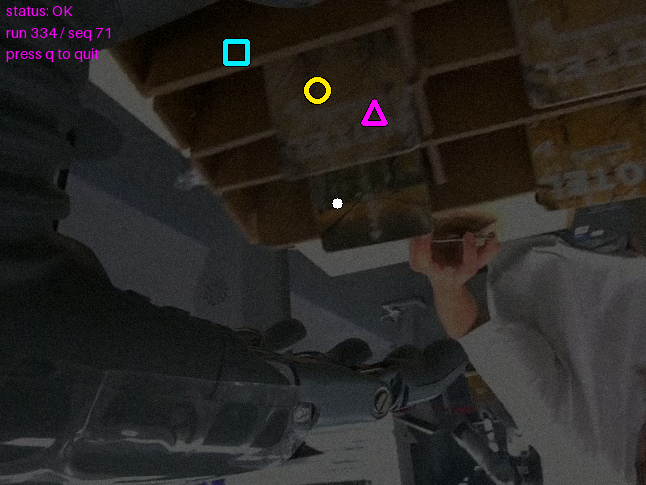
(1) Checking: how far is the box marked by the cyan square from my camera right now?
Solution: Looks like 17.8 cm.
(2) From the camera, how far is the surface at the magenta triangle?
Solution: Close to 17.6 cm.
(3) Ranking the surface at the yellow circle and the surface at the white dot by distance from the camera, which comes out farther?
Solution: The surface at the white dot is the farther one.
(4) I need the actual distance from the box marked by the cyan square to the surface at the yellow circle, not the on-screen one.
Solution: ~3.5 cm
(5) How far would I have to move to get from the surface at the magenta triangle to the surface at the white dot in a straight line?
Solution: Around 6.2 cm, point to point.
